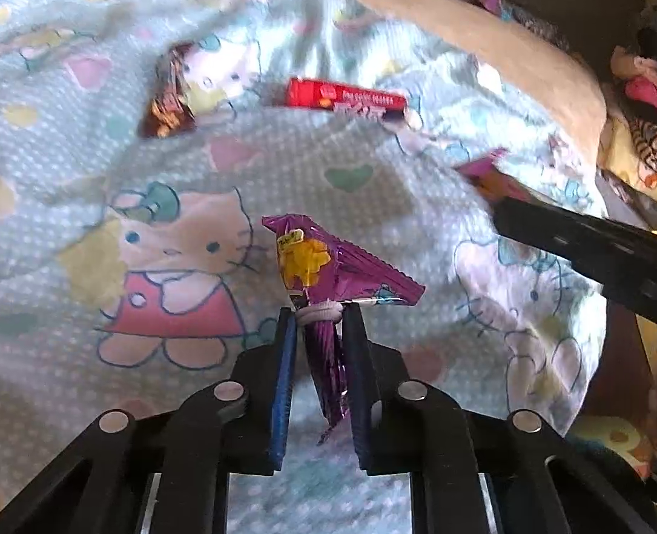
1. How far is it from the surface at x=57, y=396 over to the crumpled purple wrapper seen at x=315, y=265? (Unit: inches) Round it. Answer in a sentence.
The direct distance between the surface at x=57, y=396 and the crumpled purple wrapper seen at x=315, y=265 works out to 4 inches.
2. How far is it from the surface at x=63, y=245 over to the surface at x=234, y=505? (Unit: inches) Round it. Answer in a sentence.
The direct distance between the surface at x=63, y=245 and the surface at x=234, y=505 works out to 5 inches.
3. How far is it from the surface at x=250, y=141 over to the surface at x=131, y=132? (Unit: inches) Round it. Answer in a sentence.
The direct distance between the surface at x=250, y=141 and the surface at x=131, y=132 works out to 3 inches.
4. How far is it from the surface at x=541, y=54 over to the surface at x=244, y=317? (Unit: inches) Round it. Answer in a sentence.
The direct distance between the surface at x=541, y=54 and the surface at x=244, y=317 works out to 40 inches.
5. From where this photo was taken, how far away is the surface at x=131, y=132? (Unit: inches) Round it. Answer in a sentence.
By my estimate, the surface at x=131, y=132 is 8 inches from the camera.
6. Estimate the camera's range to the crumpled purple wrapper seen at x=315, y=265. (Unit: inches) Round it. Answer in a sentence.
From the viewpoint of this photo, the crumpled purple wrapper seen at x=315, y=265 is 5 inches away.
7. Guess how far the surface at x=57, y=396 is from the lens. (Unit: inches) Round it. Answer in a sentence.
From where the picture was taken, the surface at x=57, y=396 is about 4 inches away.
